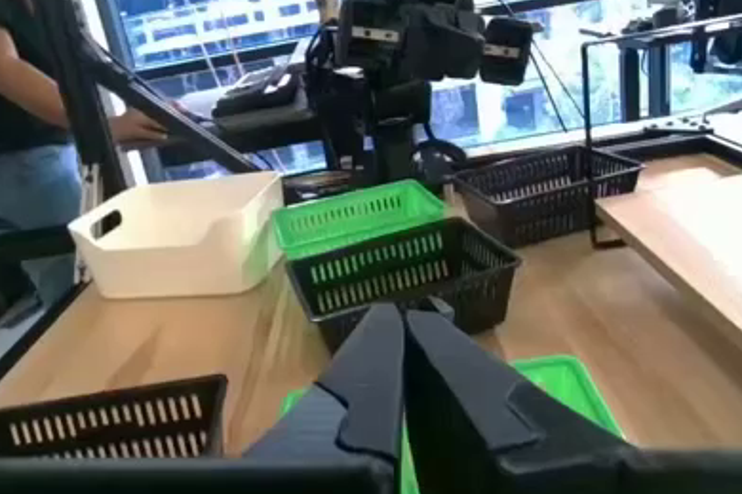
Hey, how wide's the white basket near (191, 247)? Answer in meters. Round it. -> 0.19
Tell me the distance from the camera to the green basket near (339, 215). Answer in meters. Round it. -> 0.63
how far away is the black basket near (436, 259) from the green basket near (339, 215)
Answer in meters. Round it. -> 0.13
